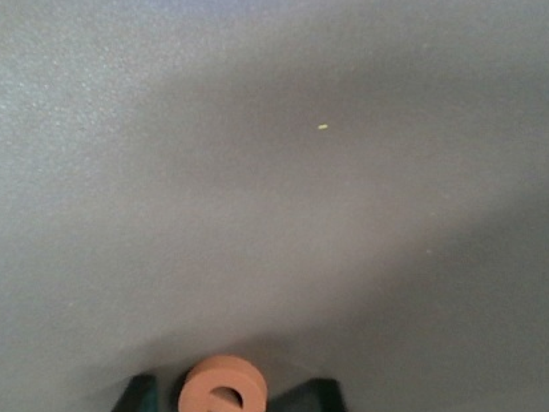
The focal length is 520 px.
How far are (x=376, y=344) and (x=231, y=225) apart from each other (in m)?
0.055

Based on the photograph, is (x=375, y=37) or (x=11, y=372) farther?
(x=11, y=372)

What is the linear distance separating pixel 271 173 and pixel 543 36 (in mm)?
78

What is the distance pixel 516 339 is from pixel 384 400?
4.3 cm

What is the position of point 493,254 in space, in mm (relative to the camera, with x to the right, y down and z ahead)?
(61, 14, 144)

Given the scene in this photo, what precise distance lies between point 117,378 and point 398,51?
12.2 centimetres

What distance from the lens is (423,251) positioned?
144 mm

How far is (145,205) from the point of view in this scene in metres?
0.142

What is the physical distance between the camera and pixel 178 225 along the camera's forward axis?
0.468ft

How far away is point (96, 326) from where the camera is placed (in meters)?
0.149

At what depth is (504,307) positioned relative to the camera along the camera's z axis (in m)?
0.147

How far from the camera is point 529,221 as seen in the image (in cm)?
14.2

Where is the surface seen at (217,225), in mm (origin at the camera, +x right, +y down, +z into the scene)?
(-16, 5, 143)

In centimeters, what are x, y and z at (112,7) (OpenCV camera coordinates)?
(-4.1, -5.0, 13.1)

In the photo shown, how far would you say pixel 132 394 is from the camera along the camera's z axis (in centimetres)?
14.3

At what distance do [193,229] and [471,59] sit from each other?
0.282 feet

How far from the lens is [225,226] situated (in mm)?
143

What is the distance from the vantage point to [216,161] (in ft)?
0.456

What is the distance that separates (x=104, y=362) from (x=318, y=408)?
0.065 m
